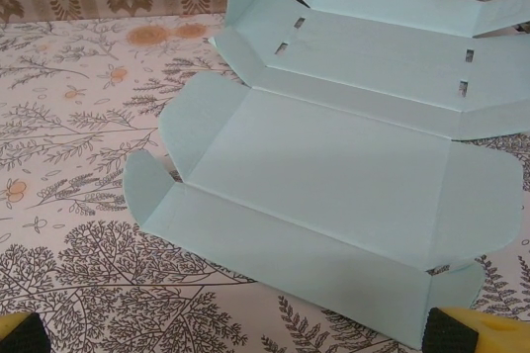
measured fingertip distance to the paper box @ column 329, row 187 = 14.7 cm.
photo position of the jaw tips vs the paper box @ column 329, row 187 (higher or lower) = Lower.
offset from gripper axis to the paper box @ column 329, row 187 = Right 5.7 cm, down 2.7 cm.
